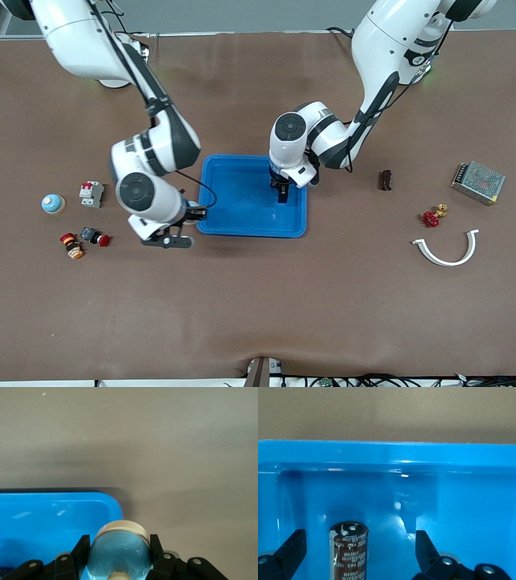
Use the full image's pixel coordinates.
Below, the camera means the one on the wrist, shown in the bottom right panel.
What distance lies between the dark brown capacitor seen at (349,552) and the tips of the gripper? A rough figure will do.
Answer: The gap is 3 cm.
